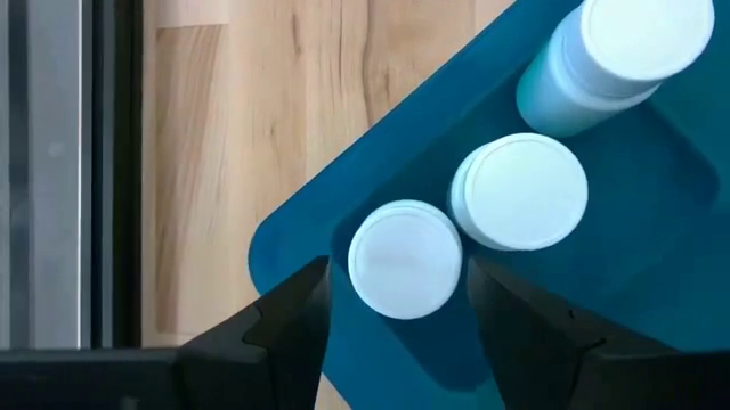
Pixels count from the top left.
[request] To slide the white pill bottle located at [624, 43] toward the centre of the photo, which side of it should you push on, left or right?
a. left
b. right
[reply] b
[request] If I pad the canvas so the white pill bottle located at [624, 43] ends up centred, which side needs the extra padding, right or left?
a. right
b. left
[reply] a
